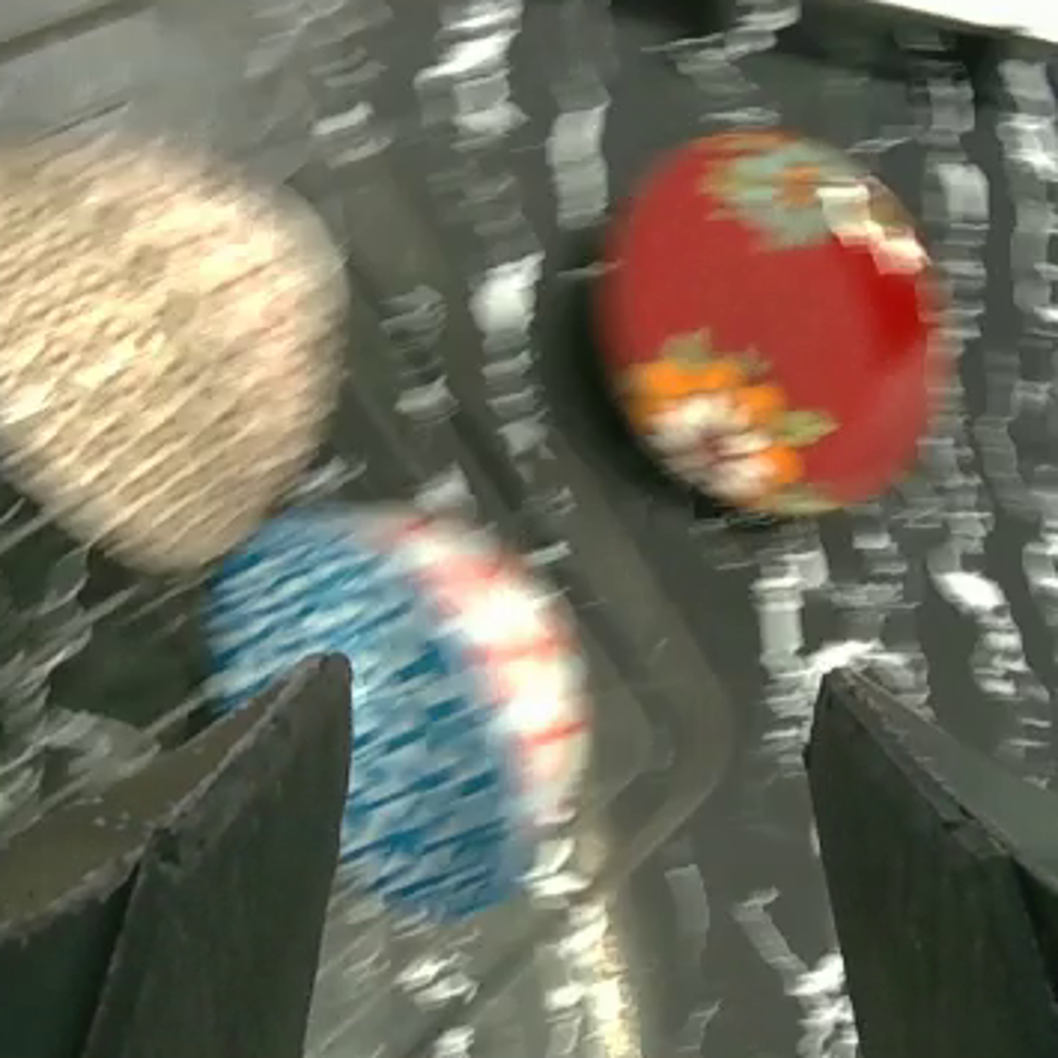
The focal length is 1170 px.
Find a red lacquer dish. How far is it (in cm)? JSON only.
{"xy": [776, 323], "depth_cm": 48.2}
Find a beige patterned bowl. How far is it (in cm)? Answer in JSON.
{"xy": [120, 382], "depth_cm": 31.4}
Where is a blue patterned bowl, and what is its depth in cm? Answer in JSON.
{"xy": [400, 692], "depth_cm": 29.0}
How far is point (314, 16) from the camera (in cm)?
42.4
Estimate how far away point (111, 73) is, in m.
0.391
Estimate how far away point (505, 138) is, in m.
0.450
